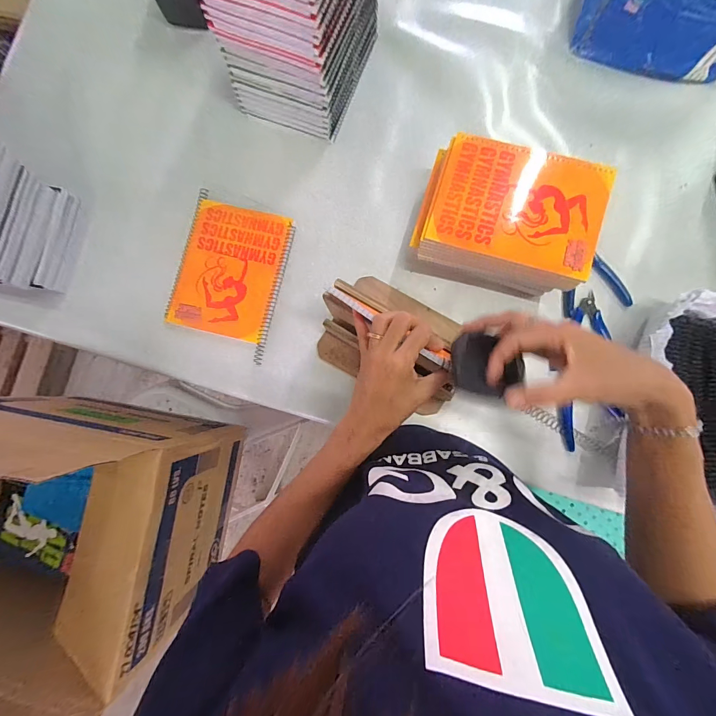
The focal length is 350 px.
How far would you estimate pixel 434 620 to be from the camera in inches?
7.67

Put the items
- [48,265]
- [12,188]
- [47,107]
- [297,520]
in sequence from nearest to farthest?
[297,520]
[12,188]
[48,265]
[47,107]

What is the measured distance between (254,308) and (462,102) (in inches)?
17.12

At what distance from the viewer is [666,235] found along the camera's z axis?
0.507m

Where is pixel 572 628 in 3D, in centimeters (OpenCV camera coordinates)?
(12.1, 15.2, 20.0)

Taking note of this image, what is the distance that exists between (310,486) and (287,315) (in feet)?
0.862

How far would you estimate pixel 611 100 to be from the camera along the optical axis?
1.708 ft

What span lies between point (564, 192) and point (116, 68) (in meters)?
0.742

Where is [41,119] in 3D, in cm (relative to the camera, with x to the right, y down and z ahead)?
(-49.9, -37.6, 56.0)

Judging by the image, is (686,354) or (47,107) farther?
(47,107)

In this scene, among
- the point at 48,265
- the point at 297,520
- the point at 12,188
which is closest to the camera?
the point at 297,520

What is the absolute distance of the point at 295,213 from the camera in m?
0.529

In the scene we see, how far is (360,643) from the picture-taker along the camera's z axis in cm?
18.1

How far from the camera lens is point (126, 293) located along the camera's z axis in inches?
21.30

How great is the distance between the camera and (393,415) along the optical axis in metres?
0.359

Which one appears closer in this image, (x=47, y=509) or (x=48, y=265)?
(x=48, y=265)

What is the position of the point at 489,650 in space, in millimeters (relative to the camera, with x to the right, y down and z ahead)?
(69, 153, 185)

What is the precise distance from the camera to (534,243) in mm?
425

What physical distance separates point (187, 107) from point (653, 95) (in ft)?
2.300

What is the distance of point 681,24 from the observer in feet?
1.414

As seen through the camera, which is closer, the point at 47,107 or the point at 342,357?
the point at 342,357

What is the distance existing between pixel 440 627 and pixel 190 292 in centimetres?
50.3

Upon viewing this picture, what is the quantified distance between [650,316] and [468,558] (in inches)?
17.61
